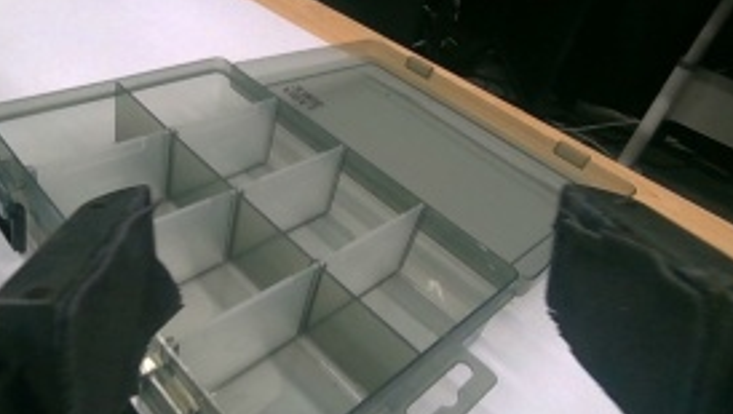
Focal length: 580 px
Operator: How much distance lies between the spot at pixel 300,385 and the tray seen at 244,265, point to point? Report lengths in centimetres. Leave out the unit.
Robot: 5.8
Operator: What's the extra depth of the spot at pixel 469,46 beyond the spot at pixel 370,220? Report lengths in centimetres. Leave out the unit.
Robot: 176.9
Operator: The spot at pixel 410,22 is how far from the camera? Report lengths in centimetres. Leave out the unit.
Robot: 162.6
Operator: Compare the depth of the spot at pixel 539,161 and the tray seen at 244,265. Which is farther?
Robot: spot at pixel 539,161
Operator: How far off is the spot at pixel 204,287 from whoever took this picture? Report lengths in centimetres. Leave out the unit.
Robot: 23.9
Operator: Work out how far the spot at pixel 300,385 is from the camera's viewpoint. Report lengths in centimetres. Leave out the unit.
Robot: 21.6
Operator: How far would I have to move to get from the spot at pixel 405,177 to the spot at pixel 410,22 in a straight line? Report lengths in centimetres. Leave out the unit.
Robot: 138.4
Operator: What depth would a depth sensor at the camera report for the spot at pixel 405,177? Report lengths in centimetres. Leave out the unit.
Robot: 33.8
